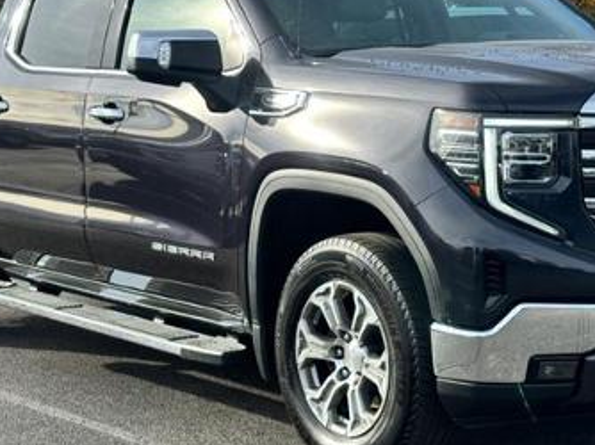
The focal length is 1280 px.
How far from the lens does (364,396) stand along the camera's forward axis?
4300mm

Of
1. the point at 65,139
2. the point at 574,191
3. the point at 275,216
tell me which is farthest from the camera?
the point at 65,139

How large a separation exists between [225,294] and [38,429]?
3.05 feet

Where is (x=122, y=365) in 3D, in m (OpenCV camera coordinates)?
(-0.82, 0.68, 6.11)

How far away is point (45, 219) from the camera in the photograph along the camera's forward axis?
18.8ft

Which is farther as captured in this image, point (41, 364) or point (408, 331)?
point (41, 364)

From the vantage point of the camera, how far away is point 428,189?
12.8 ft

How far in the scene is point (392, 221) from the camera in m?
4.02

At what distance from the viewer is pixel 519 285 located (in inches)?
147

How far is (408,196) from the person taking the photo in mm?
3935

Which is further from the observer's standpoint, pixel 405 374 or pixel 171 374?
pixel 171 374

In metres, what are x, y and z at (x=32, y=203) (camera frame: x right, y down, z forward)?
(-1.18, -0.08, 5.80)

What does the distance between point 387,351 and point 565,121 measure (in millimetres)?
939

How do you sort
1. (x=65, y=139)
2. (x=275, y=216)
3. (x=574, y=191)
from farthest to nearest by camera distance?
(x=65, y=139), (x=275, y=216), (x=574, y=191)

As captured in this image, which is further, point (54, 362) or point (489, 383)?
point (54, 362)

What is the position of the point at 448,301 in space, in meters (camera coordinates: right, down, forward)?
(0.45, 0.24, 3.84)

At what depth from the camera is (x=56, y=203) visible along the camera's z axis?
5635 mm

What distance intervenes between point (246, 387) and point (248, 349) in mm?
840

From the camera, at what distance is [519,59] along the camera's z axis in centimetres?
420

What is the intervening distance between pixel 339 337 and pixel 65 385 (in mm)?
1845

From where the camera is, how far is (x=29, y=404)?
5403 millimetres

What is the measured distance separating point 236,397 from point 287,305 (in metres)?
1.12

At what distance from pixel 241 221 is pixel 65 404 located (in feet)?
4.38
